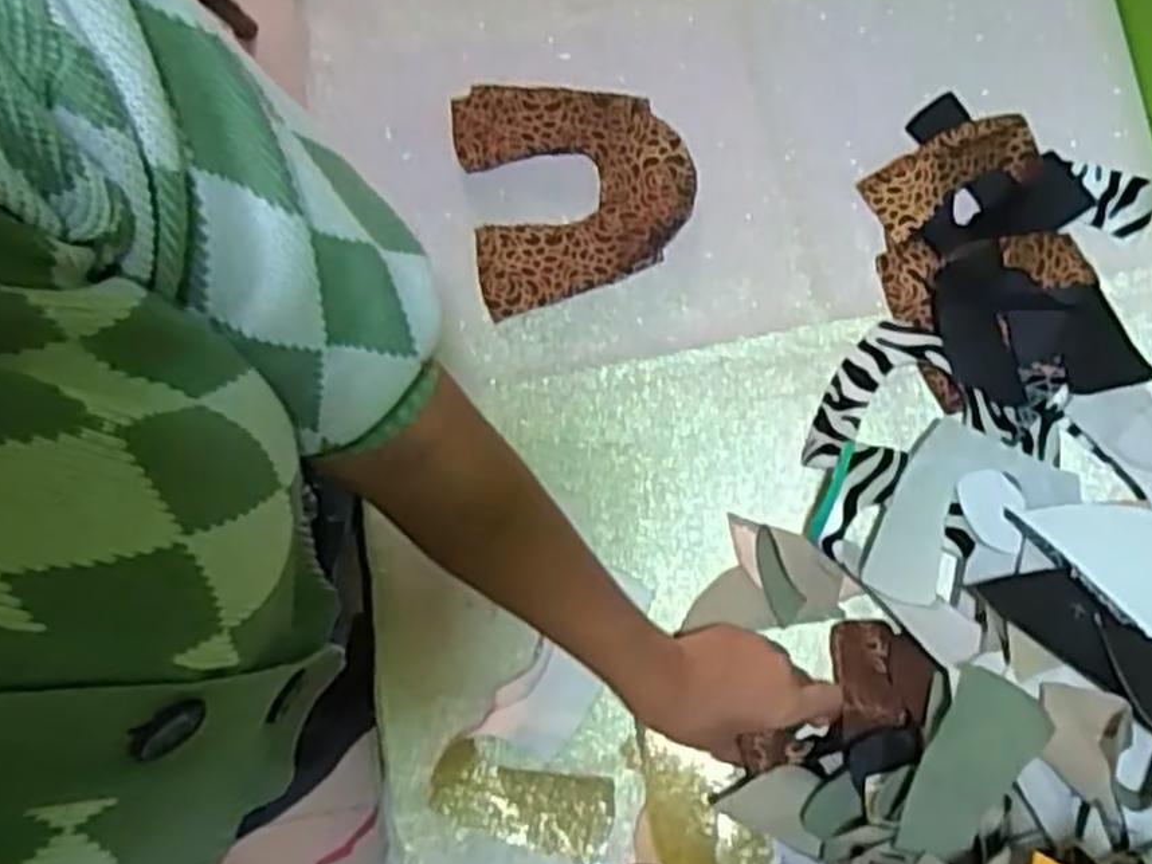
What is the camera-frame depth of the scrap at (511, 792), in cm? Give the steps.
Edges: (431, 773), (612, 827)
True span across the line of sight ≈ 11.8 cm
Apparent span = √((612 - 431)² + (827 - 773)²) = 189 px
Focal length ≈ 990 px
Distance = focal length × true span / apparent span = 990 × 11.8 / 189 = 61.8 cm
